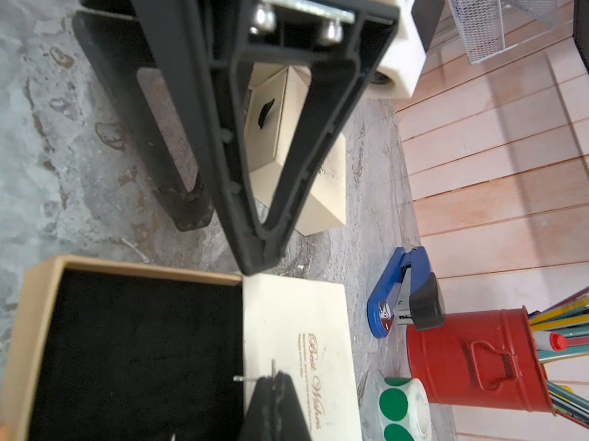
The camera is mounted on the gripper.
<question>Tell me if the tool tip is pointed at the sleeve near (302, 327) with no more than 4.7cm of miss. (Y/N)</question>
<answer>Y.</answer>
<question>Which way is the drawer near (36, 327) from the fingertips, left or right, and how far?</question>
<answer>6.5cm left.</answer>
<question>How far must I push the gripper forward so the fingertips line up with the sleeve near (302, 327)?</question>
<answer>5.3cm.</answer>
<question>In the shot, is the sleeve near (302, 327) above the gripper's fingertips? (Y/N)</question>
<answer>Y.</answer>
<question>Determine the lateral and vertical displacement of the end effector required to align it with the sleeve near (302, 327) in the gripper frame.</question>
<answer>1.1cm right, 2.8cm down.</answer>
